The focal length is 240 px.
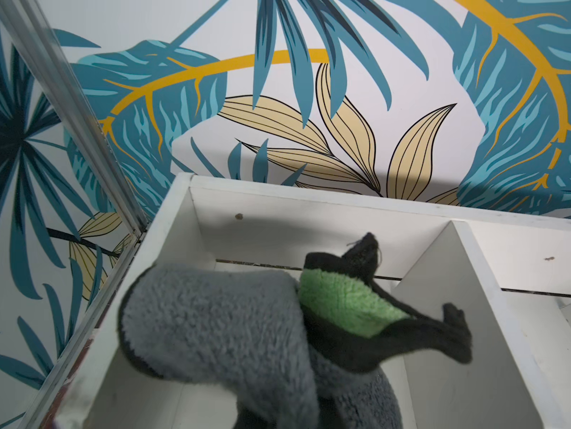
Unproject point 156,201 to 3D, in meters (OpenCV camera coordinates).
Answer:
(-0.293, -0.028, 0.548)

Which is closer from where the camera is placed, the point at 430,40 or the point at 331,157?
the point at 430,40

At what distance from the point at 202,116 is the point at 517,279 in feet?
1.445

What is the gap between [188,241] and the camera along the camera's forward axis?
0.169 m

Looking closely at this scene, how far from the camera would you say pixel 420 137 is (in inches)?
15.20

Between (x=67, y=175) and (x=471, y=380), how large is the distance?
1.868ft

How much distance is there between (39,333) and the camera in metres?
0.394

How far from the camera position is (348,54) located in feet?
1.032

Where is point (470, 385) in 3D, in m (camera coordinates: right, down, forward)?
(0.105, 0.090, 0.134)

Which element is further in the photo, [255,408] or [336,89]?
[336,89]

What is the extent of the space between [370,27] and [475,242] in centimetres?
27.0

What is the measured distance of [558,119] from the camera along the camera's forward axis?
13.69 inches

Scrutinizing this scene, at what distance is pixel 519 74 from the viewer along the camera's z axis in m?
0.313

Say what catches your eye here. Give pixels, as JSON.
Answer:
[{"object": "cloth", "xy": [227, 334]}]

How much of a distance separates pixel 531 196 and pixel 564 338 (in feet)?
1.030

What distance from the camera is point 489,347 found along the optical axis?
0.124 meters

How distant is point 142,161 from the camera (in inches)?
18.46

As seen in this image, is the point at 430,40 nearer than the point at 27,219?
Yes
